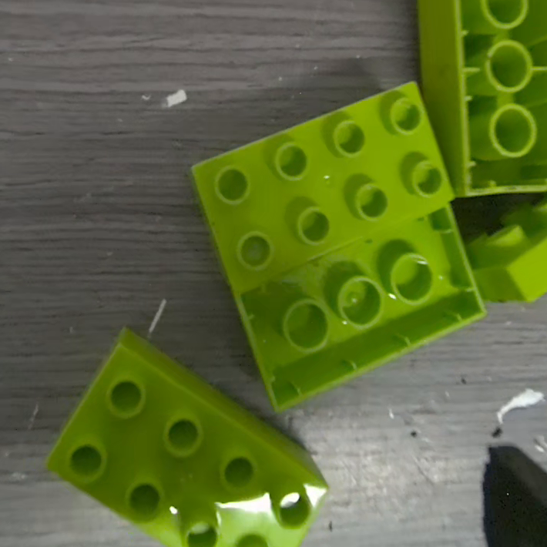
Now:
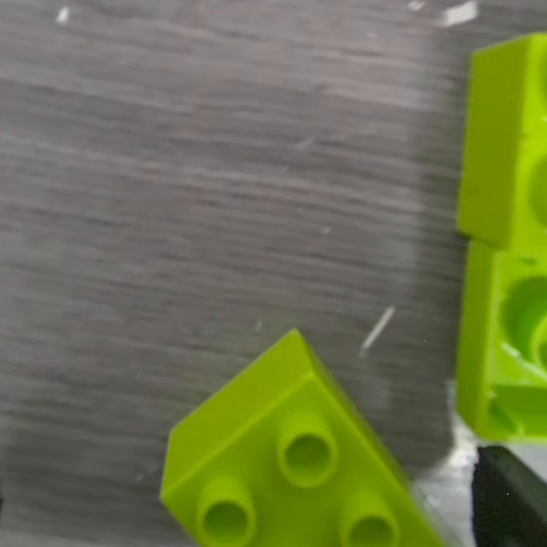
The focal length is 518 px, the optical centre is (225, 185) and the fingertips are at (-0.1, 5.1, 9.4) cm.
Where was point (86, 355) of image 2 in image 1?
out of view
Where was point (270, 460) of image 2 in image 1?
[104, 408]
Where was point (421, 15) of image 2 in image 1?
[151, 103]
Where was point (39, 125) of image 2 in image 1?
out of view
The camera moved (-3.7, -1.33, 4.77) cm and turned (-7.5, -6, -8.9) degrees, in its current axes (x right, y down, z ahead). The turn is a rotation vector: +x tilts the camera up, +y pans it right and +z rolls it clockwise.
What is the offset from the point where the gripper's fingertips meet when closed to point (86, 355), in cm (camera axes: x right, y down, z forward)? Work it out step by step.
Same point in image 1: out of view, so can't triangulate
Depth by eye ~ 10.0 cm
Right of the camera ~ -2.7 cm
Down from the camera ~ 3.1 cm
Offset = (right, down, depth) - fingertips = (-2.7, 3.1, 10.0) - (-0.1, 5.1, 9.4) = (-2.6, -2.0, 0.6) cm
Between the fingers? maybe
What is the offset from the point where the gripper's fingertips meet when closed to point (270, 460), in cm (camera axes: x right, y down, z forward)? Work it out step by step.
Same point in image 1: (104, 408)
Lens distortion: small
With the camera's turn undone = (104, 408) rotated by (7.5, 6, 8.9) degrees = (138, 312)
Disparity in y = 312 - 460 = -148 px
Pixels from centre = 312 - 185 = 127 px
Depth = (focal length * move down - pixels from centre * move ahead) / disparity = (518 * (-1.33) - 127 * 4.77) / (-148) = (-688.94 - 605.79) / (-148) = -1294.73 / (-148) = 8.7 cm
Right of the camera ~ 0.8 cm
Down from the camera ~ 4.4 cm
Offset = (right, down, depth) - fingertips = (0.8, 4.4, 8.7) - (-0.1, 5.1, 9.4) = (0.9, -0.7, -0.7) cm
Between the fingers? yes
